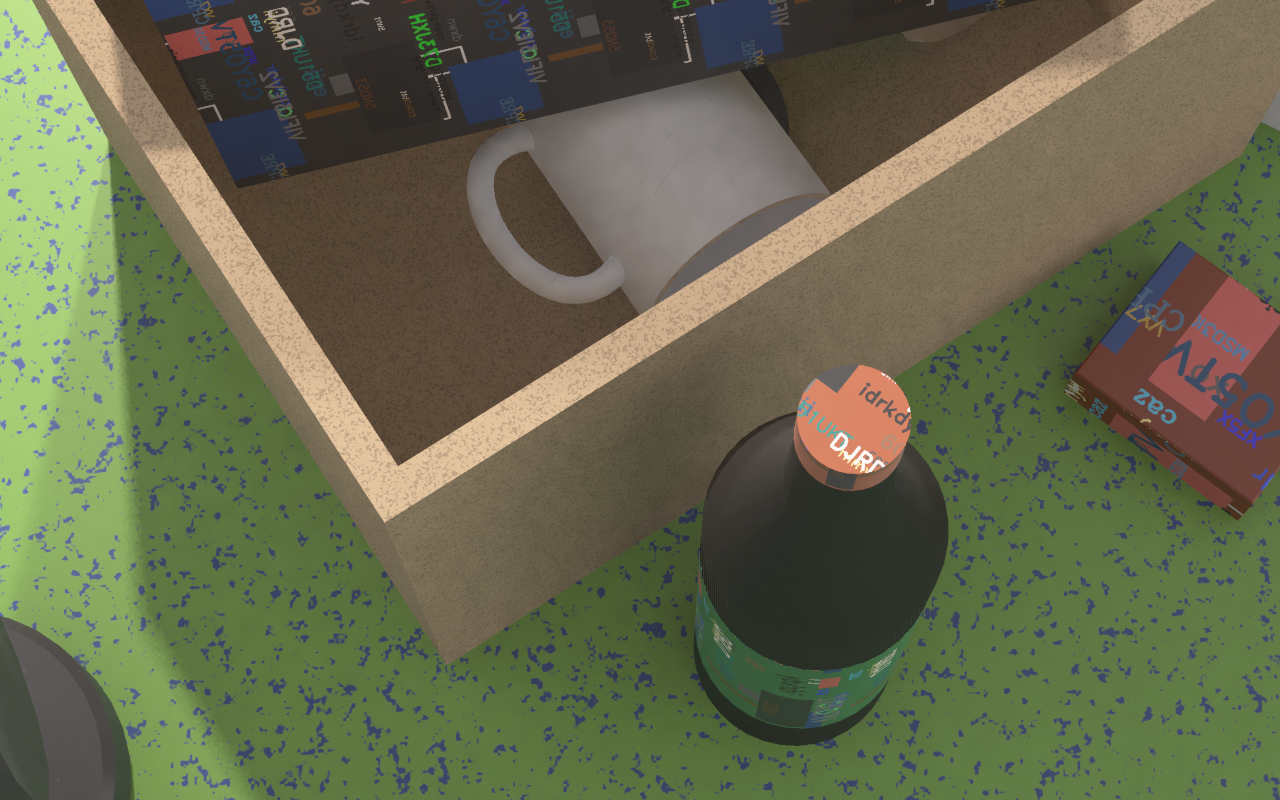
Operator: how about the bottle at (816,560), is it farther than 30 cm from the camera
Robot: yes
Operator: What is the Euclidean distance between the box at (1193,379) and the bottle at (816,560), in cm? Roughly is fine.
Robot: ~28 cm
Operator: Looking at this photo, what's the depth of the box at (1193,379), in cm? Roughly is fine.
Robot: ~93 cm
